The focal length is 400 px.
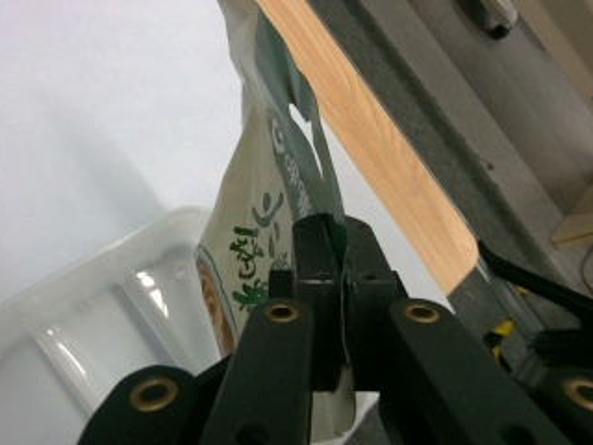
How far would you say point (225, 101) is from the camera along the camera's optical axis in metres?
0.324

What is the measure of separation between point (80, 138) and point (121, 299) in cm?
11.4

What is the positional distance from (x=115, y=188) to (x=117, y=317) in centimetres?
8.6

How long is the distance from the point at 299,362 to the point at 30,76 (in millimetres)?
303

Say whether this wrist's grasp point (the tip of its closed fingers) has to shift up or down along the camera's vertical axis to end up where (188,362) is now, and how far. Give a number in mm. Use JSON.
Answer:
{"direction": "down", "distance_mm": 83}

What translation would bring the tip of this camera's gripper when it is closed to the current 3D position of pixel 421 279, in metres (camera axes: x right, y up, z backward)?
(0.100, -0.043, -0.237)

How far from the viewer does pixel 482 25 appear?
157.6 centimetres

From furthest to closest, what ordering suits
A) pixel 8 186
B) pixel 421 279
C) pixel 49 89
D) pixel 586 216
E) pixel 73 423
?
pixel 586 216, pixel 421 279, pixel 49 89, pixel 8 186, pixel 73 423

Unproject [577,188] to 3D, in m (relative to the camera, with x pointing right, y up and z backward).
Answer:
(1.047, 0.128, -1.498)

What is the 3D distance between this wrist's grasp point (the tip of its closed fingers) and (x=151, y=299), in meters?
0.184

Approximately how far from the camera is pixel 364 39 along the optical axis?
1.301 metres

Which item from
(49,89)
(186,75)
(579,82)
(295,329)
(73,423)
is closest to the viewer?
(295,329)

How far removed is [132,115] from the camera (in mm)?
290

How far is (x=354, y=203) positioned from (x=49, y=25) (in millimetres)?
267

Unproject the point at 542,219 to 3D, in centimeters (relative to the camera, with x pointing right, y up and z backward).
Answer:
(83.5, 0.9, -136.9)

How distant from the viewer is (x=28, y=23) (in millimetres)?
280

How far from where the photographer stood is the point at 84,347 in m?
0.237

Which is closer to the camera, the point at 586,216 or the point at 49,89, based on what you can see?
the point at 49,89

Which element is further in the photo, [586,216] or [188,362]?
[586,216]

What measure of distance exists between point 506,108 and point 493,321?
31.31 inches

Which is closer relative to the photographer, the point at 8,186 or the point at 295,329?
the point at 295,329

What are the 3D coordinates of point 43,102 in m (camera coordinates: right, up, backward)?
(-0.171, 0.081, -0.269)

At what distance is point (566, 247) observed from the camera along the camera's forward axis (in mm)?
1325

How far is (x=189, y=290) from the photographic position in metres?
0.271

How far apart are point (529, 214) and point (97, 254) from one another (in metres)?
1.423

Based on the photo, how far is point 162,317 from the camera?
0.848 feet

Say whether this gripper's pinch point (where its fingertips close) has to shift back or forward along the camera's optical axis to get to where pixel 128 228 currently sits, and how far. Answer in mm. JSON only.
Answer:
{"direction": "forward", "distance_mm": 154}
